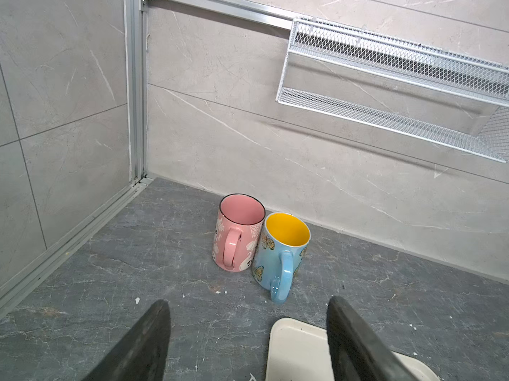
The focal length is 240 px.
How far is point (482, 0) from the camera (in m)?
0.427
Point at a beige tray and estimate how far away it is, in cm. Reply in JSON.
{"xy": [300, 379], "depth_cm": 33.6}
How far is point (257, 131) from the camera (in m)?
0.609
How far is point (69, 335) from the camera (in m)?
0.324
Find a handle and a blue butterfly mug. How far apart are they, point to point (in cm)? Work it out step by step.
Handle: at (281, 284), depth ≈ 36.7 cm
Blue butterfly mug: at (286, 235), depth ≈ 46.6 cm
Difference in the image plane ≈ 5.3 cm
Depth difference = 46.6 - 36.7 = 9.9 cm
Total distance = √(difference in the image plane² + depth difference²) = √(5.3² + 9.9²) = 11.2 cm
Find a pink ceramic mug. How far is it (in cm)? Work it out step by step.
Position in the image: (240, 209)
Opposite edges: (226, 270), (246, 195)
Apparent size = √((246 - 226)² + (270 - 195)²) = 78 px
Physical size ≈ 14.0 cm
Depth = focal length · physical size / apparent size = 240 · 14.0 / 78 = 43.1 cm
